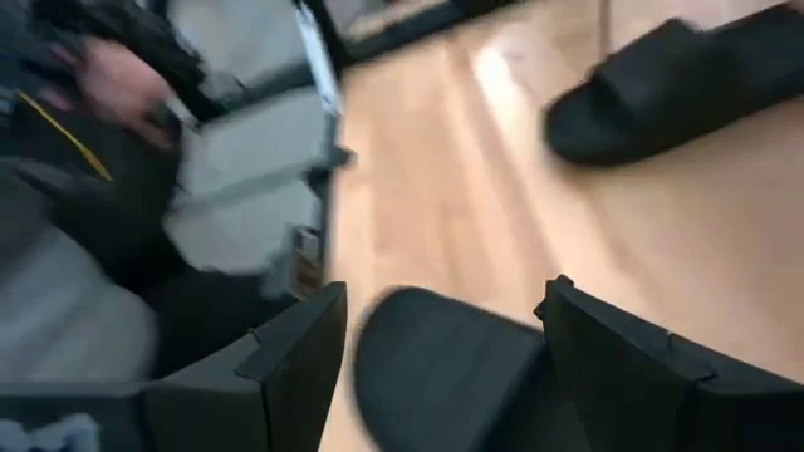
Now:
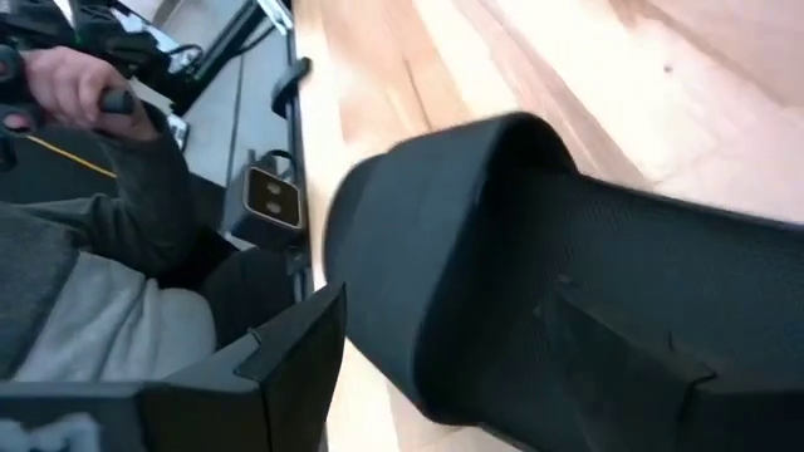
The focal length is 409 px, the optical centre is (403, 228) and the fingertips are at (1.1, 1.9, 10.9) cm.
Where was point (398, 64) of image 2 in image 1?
[436, 203]
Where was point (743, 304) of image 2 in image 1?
out of view
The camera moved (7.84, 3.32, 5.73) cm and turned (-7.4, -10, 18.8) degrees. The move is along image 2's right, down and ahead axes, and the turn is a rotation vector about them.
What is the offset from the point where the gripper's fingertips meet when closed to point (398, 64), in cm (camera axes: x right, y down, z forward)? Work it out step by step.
In image 1: (436, 203)
Lens distortion: small
With the camera's turn undone = (436, 203) rotated by (7.4, 10, -18.8) degrees = (490, 127)
Disparity in x = 490 − 398 = 92 px
Pixels from centre = 490 − 403 = 87 px
Depth = (focal length × move right − pixels from centre × move ahead) / disparity = (409 × 7.84 − 87 × 5.73) / 92 = (3206.56 − 498.51) / 92 = 2708.05 / 92 = 29.4 cm
Right of the camera = (x − centre x) × depth / focal length = (398 − 403) × 29.4 / 409 = -0.4 cm
Down from the camera = (y − centre y) × depth / focal length = (64 − 228) × 29.4 / 409 = -11.8 cm
Offset = (right, down, depth) − fingertips = (-0.4, -11.8, 29.4) − (1.1, 1.9, 10.9) = (-1.5, -13.7, 18.5) cm
Would closing now pinch that exact spot? no
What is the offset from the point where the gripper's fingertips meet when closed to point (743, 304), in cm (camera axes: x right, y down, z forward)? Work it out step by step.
In image 1: out of view, so can't triangulate
Depth by eye ≈ 10.9 cm
Right of the camera ≈ 9.2 cm
Down from the camera ≈ 2.1 cm
Offset = (right, down, depth) − fingertips = (9.2, 2.1, 10.9) − (1.1, 1.9, 10.9) = (8.1, 0.2, 0.0) cm
Would closing now pinch that exact spot? no
